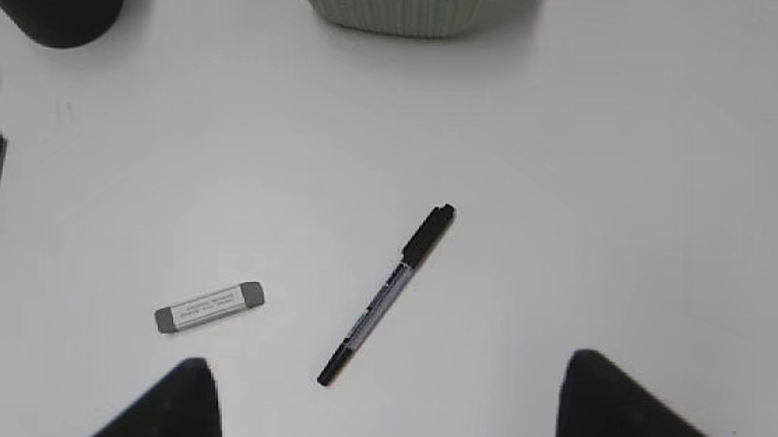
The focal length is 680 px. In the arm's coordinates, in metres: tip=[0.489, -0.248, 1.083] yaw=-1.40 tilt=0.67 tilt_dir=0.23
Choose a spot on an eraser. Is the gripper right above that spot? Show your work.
Eraser: at (233, 299)
Going straight down, the gripper lands at: (408, 426)
Error right in the picture ≈ -0.106 m
Error up in the picture ≈ 0.077 m
Picture right, in the arm's axes = (cos(yaw), sin(yaw)) = (cos(-1.40), sin(-1.40)) = (0.170, -0.985)
Picture up, in the arm's axes = (-sin(yaw), cos(yaw)) = (0.985, 0.170)
Move = error right × picture right + error up × picture up = -0.106 × (0.170, -0.985) + 0.077 × (0.985, 0.170) = (0.058, 0.117) m
Target = tip + move = (0.489, -0.248) + (0.058, 0.117) = (0.547, -0.131) m
Distance to move = √(0.058² + 0.117²) = 0.131 m
Lined up (within 0.02 m)? 0.131 ≥ 0.02, so no
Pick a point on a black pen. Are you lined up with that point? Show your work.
Black pen: at (439, 221)
Going straight down, the gripper lands at: (408, 426)
Error right in the picture ≈ 0.022 m
Error up in the picture ≈ 0.126 m
Picture right, in the arm's axes = (cos(yaw), sin(yaw)) = (cos(-1.40), sin(-1.40)) = (0.170, -0.985)
Picture up, in the arm's axes = (-sin(yaw), cos(yaw)) = (0.985, 0.170)
Move = error right × picture right + error up × picture up = 0.022 × (0.170, -0.985) + 0.126 × (0.985, 0.170) = (0.128, 0.000) m
Target = tip + move = (0.489, -0.248) + (0.128, 0.000) = (0.617, -0.248) m
Distance to move = √(0.128² + 0.000²) = 0.128 m
Lined up (within 0.02 m)? 0.128 ≥ 0.02, so no
